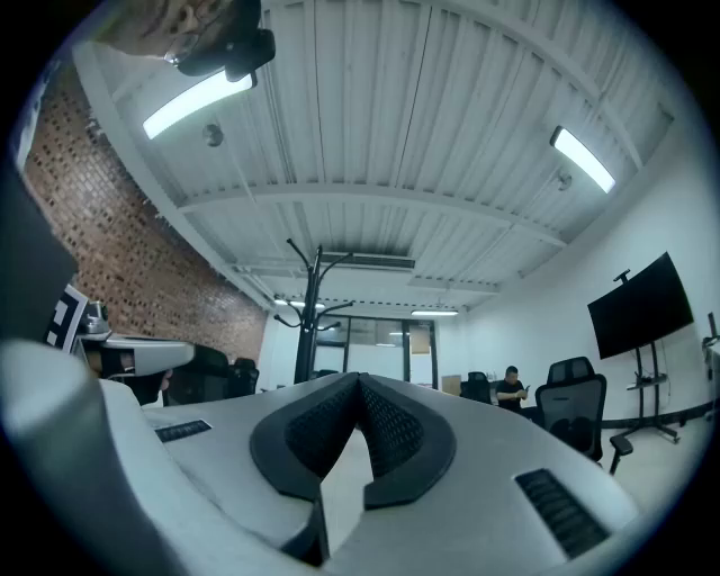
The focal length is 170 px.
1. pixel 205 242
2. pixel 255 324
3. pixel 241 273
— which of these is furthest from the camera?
pixel 255 324

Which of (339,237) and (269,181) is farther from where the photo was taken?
(339,237)

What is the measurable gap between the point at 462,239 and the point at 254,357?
7465 mm

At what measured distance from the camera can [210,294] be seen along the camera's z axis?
11.574ft

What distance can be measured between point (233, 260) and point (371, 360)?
19.542 feet

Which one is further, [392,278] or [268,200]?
[392,278]

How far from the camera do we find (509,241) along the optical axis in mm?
3106

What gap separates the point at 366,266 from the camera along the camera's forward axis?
140.09 inches

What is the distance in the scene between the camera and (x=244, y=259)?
14.264 ft

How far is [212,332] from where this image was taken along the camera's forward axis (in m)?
3.533

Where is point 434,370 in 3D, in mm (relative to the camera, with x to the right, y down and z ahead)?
(3102, 3539, 6187)

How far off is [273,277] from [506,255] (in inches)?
252.73

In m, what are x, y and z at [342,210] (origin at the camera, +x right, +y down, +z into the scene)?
(-0.283, -1.307, 2.938)

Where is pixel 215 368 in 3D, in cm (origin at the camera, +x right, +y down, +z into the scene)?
(-129.3, 76.9, 119.0)

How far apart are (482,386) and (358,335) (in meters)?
4.847

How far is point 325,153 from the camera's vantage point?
2040 millimetres

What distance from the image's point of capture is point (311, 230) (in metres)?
3.389

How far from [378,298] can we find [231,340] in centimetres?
515.2

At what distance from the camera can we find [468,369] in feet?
18.639

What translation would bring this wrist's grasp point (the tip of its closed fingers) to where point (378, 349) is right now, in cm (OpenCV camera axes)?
(82.4, 261.0, 654.9)

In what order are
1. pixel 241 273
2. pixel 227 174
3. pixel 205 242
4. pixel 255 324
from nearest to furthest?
pixel 227 174 < pixel 205 242 < pixel 241 273 < pixel 255 324

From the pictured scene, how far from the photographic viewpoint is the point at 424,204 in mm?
2343

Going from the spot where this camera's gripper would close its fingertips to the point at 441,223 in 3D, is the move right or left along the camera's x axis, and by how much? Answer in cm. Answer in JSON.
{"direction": "right", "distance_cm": 158.9}

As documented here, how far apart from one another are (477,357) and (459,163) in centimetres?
635.2

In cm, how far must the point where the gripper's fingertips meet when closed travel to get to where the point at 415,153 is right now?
272.8

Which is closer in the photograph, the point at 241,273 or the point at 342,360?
the point at 241,273

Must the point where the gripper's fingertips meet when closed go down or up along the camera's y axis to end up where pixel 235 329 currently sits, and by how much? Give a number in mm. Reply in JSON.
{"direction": "down", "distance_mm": 1352}
